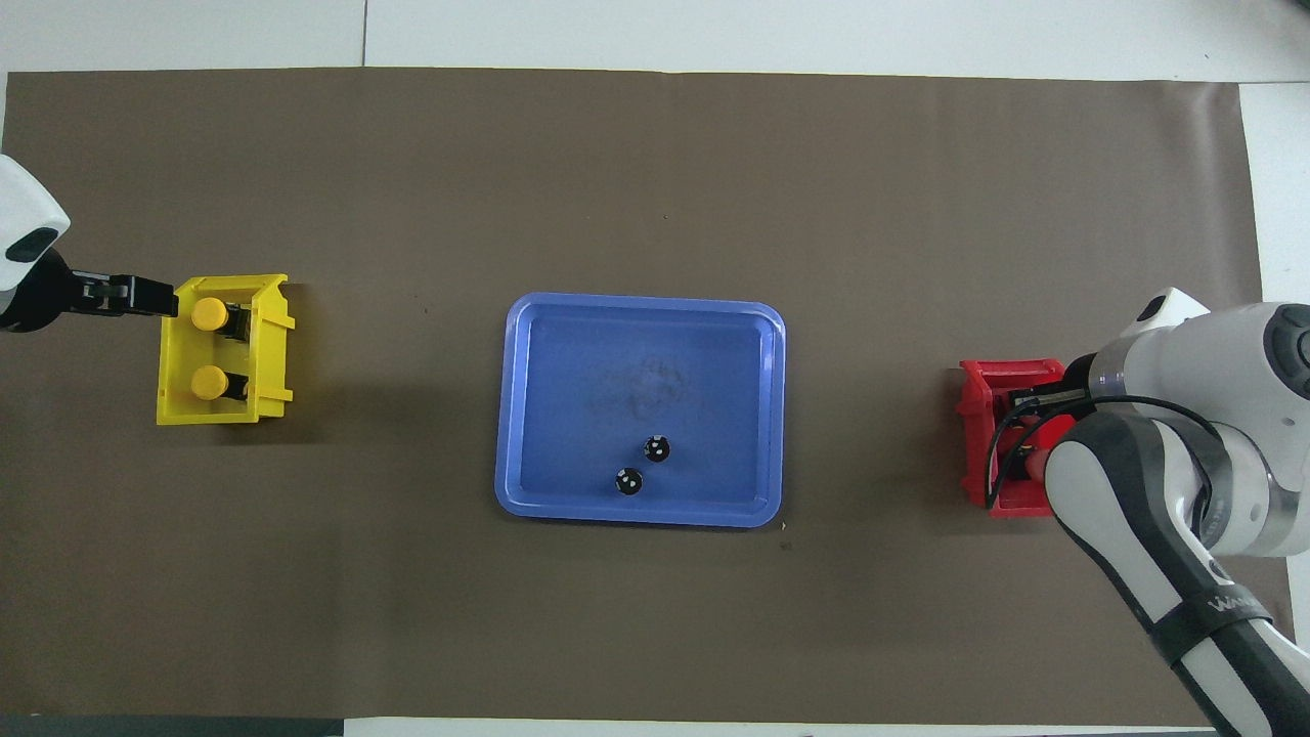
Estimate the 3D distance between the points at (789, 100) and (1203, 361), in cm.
56.5
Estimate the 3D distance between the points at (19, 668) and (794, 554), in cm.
91.2
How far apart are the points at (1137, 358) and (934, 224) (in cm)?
36.5
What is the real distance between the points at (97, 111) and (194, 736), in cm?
136.4
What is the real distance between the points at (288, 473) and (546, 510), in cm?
31.7
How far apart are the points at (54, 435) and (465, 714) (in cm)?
59.9
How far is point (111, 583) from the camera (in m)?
0.83
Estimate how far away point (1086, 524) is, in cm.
48.5
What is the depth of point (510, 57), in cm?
90.6
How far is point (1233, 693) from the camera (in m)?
0.39
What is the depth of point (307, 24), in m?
0.91
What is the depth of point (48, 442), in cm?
84.5
